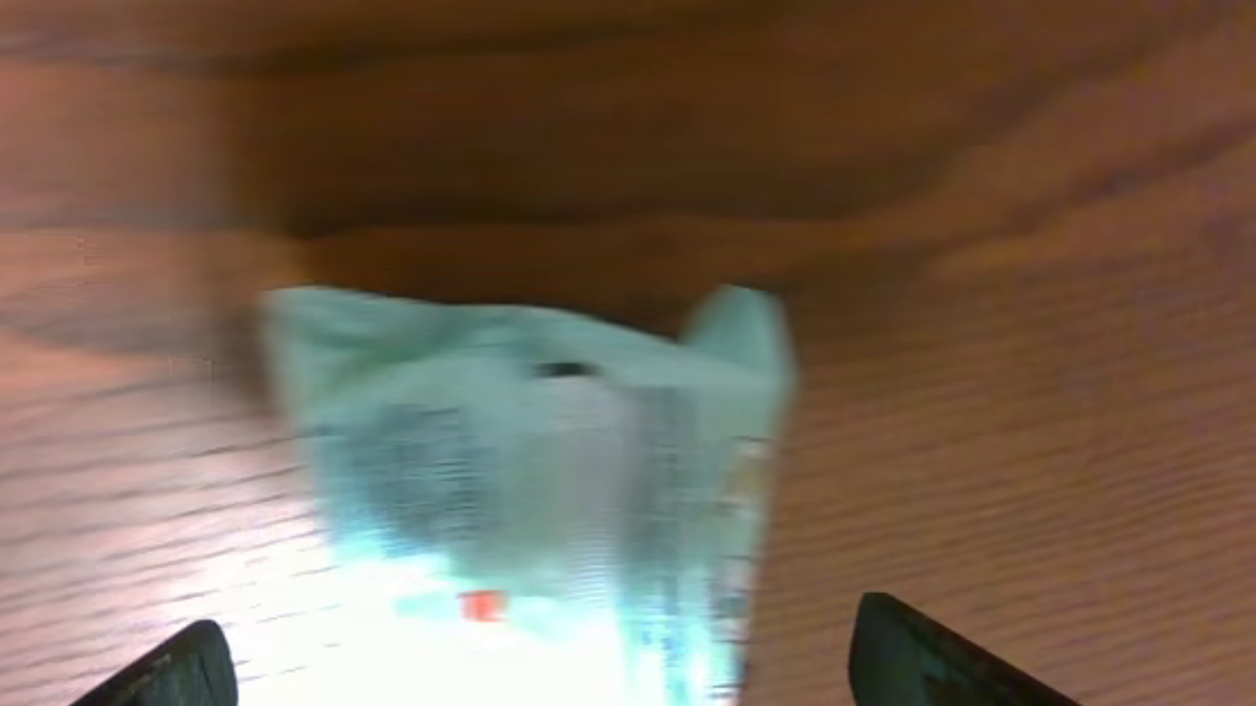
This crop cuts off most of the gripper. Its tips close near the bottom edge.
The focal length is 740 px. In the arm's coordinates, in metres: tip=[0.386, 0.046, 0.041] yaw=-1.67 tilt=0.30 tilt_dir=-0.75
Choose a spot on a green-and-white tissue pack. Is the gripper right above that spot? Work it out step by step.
Green-and-white tissue pack: pixel (539, 441)
Where the gripper would land: (479, 537)
Gap right in the image ≈ 0.011 m
Gap up in the image ≈ 0.018 m
Image right, in the arm's axes = (cos(yaw), sin(yaw)) = (cos(-1.67), sin(-1.67)) = (-0.099, -0.995)
Image up, in the arm's axes = (-sin(yaw), cos(yaw)) = (0.995, -0.099)
Move = gap right × image right + gap up × image up = 0.011 × (-0.099, -0.995) + 0.018 × (0.995, -0.099) = (0.017, -0.013) m
Target = tip + move = (0.386, 0.046) + (0.017, -0.013) = (0.403, 0.033) m
Distance to move = √(0.017² + (-0.013)²) = 0.021 m
Lined up (within 0.02 m)? 0.021 ≥ 0.02, so no
